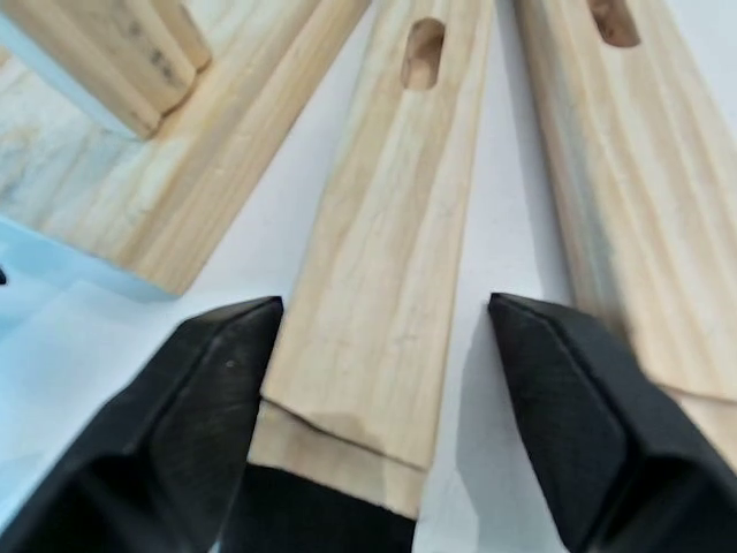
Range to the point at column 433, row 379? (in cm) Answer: Around 7.0 centimetres.
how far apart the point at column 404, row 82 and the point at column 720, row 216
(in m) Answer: Around 0.086 metres.
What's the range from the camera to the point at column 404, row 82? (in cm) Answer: Around 10.4 centimetres.
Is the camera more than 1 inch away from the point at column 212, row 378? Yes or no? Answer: Yes.
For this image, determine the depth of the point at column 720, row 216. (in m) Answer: Around 0.076 metres.
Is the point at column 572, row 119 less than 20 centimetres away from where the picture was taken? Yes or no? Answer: Yes.
